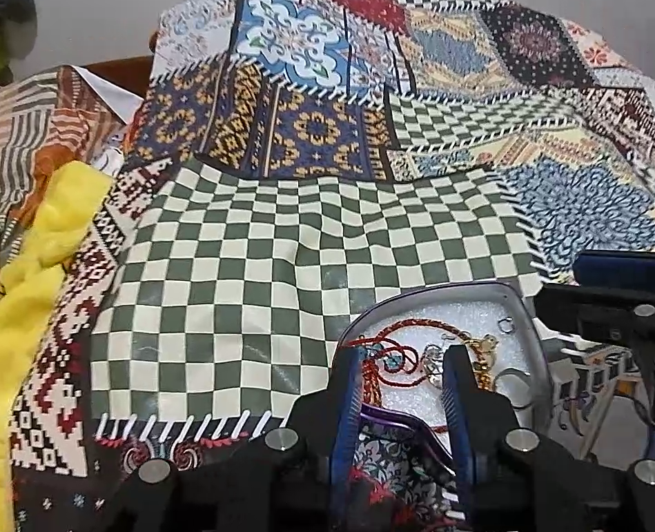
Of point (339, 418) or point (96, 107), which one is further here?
point (96, 107)

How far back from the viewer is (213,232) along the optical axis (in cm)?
24.2

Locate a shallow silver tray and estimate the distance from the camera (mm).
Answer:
(530, 353), 182 mm

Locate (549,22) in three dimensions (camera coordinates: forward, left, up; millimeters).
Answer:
(566, -363, 423)

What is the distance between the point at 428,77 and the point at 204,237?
35.8 centimetres

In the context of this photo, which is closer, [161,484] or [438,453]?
[161,484]

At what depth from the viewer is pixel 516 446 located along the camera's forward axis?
2.87 inches

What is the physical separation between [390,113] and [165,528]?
0.405 metres

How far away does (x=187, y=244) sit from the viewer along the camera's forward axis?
0.234 meters

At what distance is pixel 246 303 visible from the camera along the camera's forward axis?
0.213 meters

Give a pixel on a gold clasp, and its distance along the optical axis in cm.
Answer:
[483,347], 18.9 cm

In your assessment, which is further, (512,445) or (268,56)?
(268,56)

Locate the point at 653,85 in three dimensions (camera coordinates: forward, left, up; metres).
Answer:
(0.487, -0.515, 0.296)

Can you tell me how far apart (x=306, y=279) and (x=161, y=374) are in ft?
0.306

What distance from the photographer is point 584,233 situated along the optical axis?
0.828 ft

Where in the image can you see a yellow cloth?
[16, 304]

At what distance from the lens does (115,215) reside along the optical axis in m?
0.297

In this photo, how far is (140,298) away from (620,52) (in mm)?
1770

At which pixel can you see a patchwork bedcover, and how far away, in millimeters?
(292, 249), 240 millimeters

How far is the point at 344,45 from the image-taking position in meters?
0.418

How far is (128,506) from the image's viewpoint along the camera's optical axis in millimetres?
64
